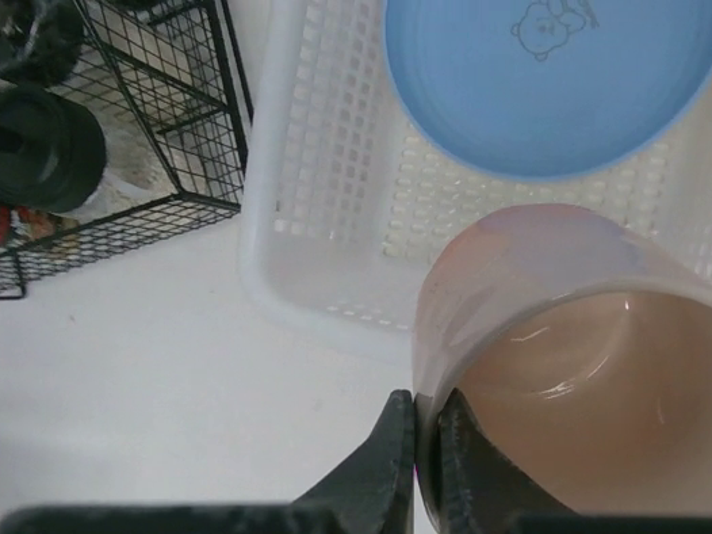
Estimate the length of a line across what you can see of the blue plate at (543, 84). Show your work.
True size: about 17.3 cm
Edge pixels: (395, 90), (700, 90)
Apparent size = 700 - 395 = 305 px
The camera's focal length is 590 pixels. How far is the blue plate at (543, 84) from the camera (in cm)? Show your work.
Distance = focal length * true size / apparent size = 590 * 17.3 / 305 = 33.5 cm
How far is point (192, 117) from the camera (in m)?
0.399
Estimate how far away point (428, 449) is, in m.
0.101
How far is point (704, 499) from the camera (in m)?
0.154
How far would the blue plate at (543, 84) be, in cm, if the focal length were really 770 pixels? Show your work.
Distance = focal length * true size / apparent size = 770 * 17.3 / 305 = 43.7 cm
